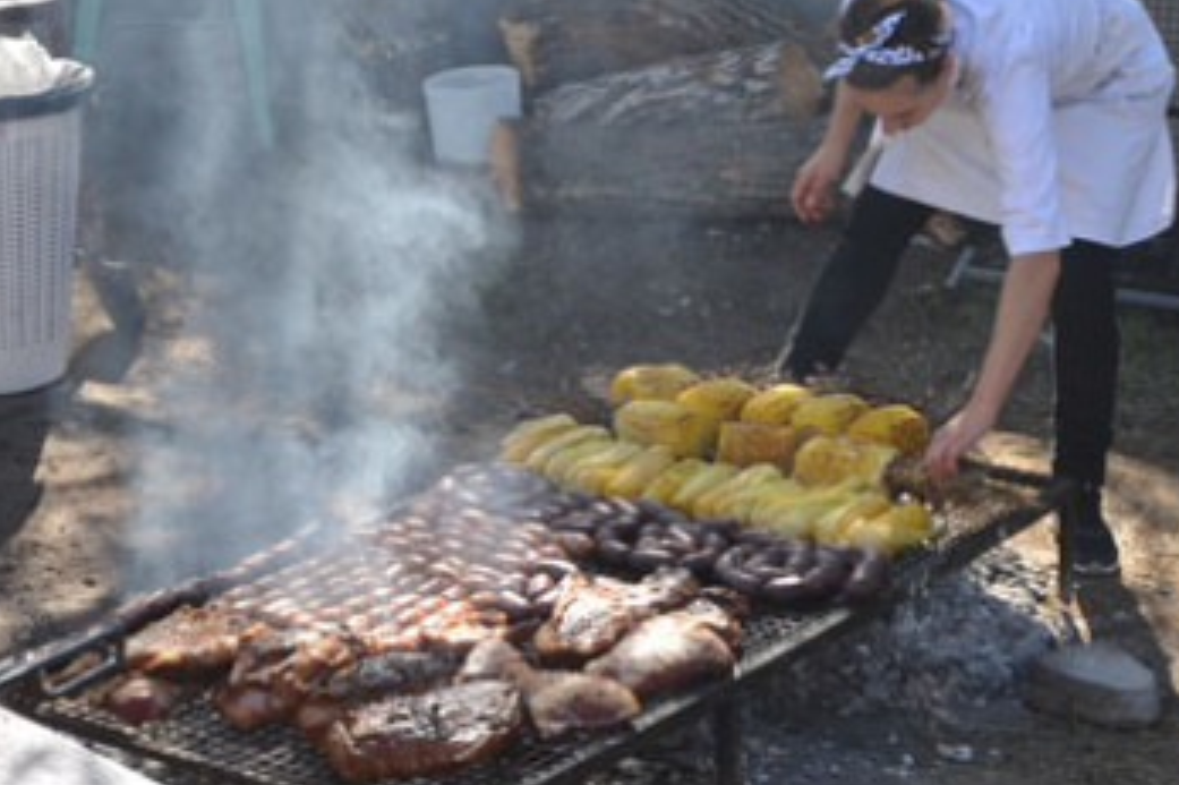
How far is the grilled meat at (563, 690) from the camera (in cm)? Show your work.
Edge pixels: (463, 661), (638, 717)
Physical size ≈ 32.3 cm
Size in pixels = √((638 − 463)² + (717 − 661)²) = 184 px
Focal length ≈ 2420 px
Distance from the camera = focal length × physical size / size in pixels = 2420 × 32.3 / 184 = 424.8 cm
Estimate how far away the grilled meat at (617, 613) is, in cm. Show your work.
Edge pixels: (538, 657), (684, 570)
Physical size ≈ 32.2 cm
Size in pixels = √((684 − 538)² + (657 − 570)²) = 170 px
Distance from the camera = focal length × physical size / size in pixels = 2420 × 32.2 / 170 = 458.4 cm
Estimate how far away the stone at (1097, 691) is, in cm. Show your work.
Edge pixels: (1031, 671), (1165, 697)
Physical size ≈ 29.3 cm
Size in pixels = √((1165 − 1031)² + (697 − 671)²) = 136 px
Distance from the camera = focal length × physical size / size in pixels = 2420 × 29.3 / 136 = 521.4 cm
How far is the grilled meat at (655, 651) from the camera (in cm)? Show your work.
Edge pixels: (587, 670), (733, 613)
Physical size ≈ 28.6 cm
Size in pixels = √((733 − 587)² + (670 − 613)²) = 157 px
Distance from the camera = focal length × physical size / size in pixels = 2420 × 28.6 / 157 = 440.8 cm
